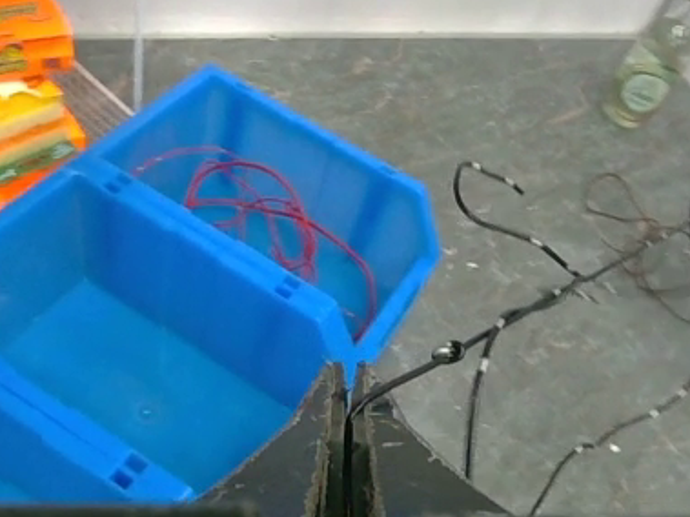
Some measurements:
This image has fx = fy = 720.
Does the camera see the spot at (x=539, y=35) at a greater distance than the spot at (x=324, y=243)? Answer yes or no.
yes
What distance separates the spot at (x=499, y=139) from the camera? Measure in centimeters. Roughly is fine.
It's roughly 80 centimetres from the lens.
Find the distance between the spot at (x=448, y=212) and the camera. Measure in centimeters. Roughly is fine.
It's roughly 70 centimetres from the lens.
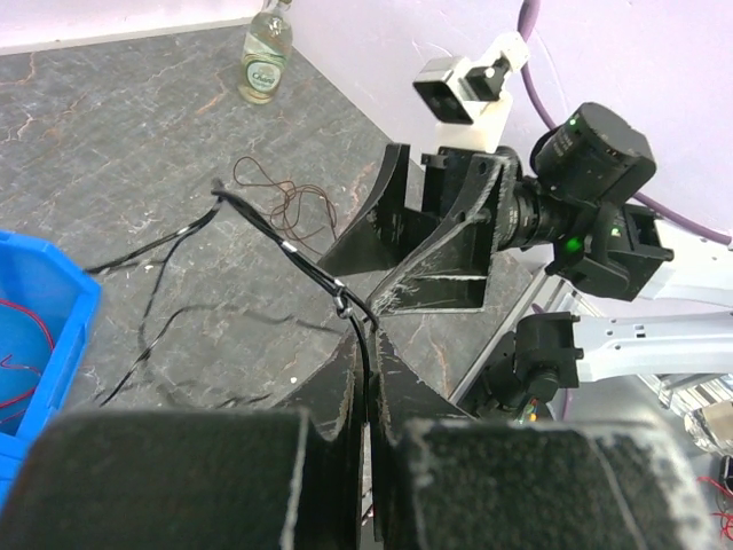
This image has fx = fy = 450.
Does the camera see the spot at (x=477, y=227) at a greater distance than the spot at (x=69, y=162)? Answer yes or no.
no
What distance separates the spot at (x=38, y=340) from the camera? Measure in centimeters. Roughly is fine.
It's roughly 41 centimetres from the lens.
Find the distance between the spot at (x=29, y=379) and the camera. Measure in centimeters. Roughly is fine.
It's roughly 39 centimetres from the lens.
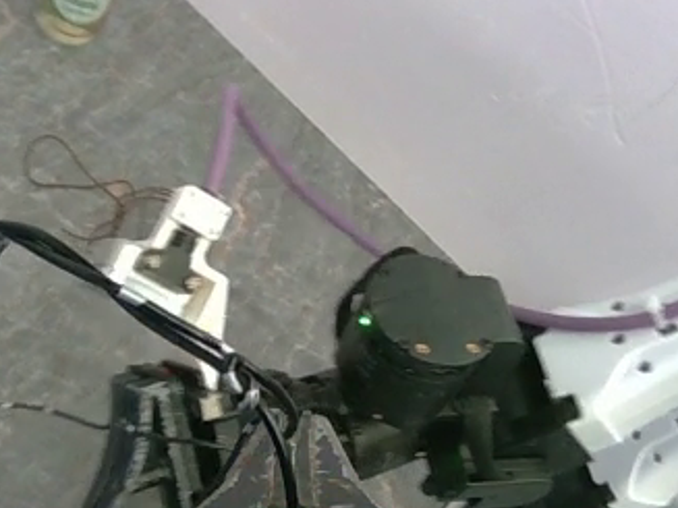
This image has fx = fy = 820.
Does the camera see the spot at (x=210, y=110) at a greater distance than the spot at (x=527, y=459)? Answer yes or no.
yes
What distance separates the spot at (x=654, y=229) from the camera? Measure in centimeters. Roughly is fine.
It's roughly 77 centimetres from the lens.
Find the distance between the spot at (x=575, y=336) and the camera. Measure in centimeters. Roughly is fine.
It's roughly 39 centimetres from the lens.
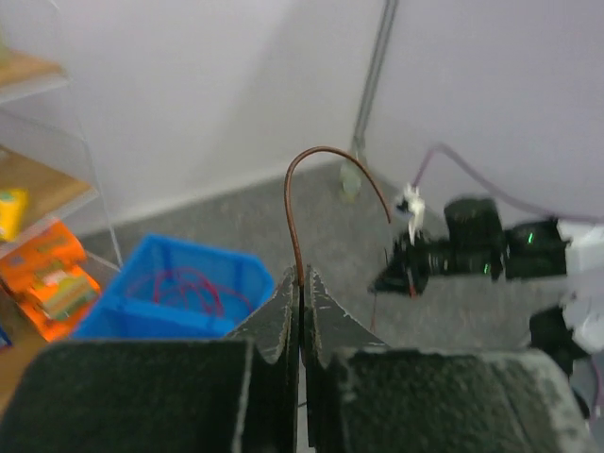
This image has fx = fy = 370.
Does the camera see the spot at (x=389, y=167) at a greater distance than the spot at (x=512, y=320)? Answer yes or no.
yes
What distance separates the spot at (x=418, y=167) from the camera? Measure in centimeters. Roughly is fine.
It's roughly 108 centimetres from the lens.
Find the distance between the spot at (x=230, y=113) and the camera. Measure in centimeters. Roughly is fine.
It's roughly 88 centimetres from the lens.
